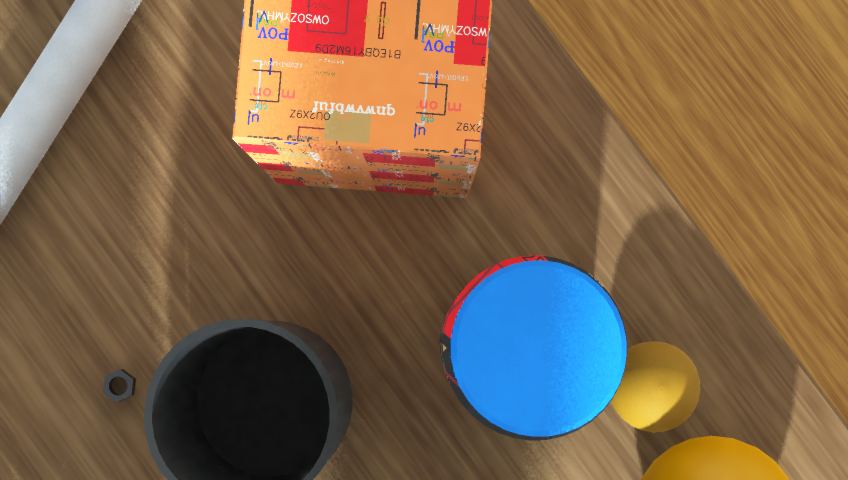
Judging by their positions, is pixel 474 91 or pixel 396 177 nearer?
pixel 474 91

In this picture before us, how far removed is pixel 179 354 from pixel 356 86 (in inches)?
5.02

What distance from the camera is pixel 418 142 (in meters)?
0.506

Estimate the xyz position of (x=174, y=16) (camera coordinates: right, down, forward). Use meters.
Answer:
(-0.115, -0.103, 0.667)

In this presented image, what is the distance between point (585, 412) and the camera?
0.510 meters

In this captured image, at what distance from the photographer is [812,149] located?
131.0cm

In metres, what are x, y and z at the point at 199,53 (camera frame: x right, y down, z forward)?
(-0.103, -0.086, 0.666)

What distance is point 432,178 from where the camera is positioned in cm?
58.7

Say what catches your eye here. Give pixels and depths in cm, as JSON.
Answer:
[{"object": "ball", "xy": [657, 387], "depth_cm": 61.7}, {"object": "nut", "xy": [110, 380], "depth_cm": 65.0}]

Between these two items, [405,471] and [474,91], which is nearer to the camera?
[474,91]

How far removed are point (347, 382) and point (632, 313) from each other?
0.134m

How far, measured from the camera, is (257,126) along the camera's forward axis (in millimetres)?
507

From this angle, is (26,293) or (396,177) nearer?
(396,177)

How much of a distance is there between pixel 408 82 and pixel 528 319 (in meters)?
0.094

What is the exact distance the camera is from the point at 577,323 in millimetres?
512

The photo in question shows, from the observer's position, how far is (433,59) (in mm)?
508

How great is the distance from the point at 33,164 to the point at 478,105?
239 mm

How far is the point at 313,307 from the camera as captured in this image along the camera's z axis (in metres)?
0.659
